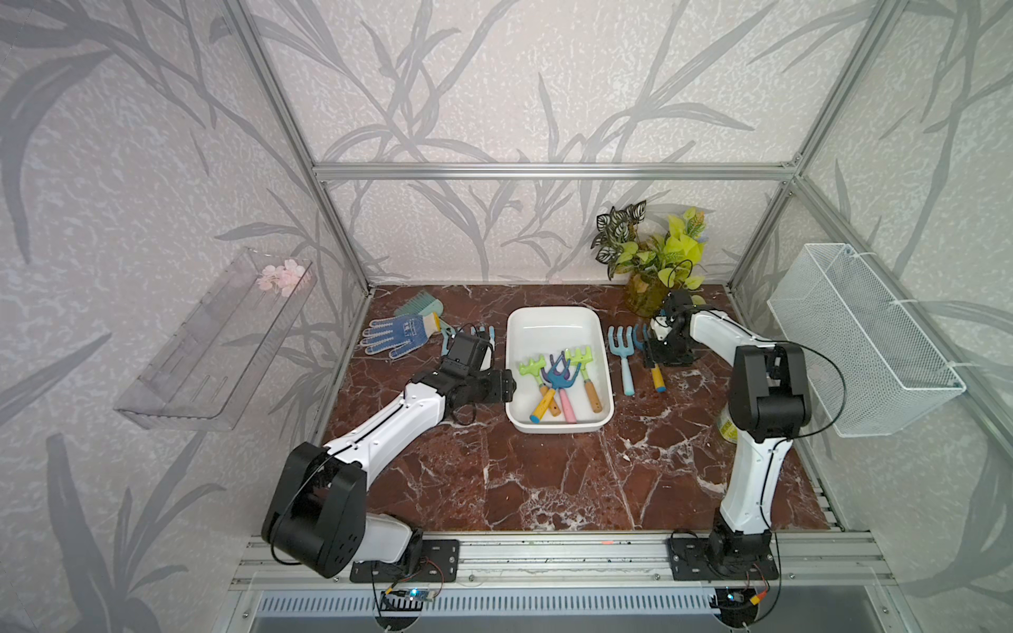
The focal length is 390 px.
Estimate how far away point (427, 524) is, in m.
0.797
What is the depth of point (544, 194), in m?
1.038
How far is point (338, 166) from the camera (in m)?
0.954
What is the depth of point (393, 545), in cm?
62.5
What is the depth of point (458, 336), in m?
0.688
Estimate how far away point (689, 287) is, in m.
0.950
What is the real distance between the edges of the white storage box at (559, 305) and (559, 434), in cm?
34.7
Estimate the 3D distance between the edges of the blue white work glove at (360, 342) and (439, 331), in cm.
22.5
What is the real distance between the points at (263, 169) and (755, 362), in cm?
100.2
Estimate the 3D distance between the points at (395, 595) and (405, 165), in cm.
92.4
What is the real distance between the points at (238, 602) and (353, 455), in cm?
56.2
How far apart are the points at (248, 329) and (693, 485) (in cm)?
98.3
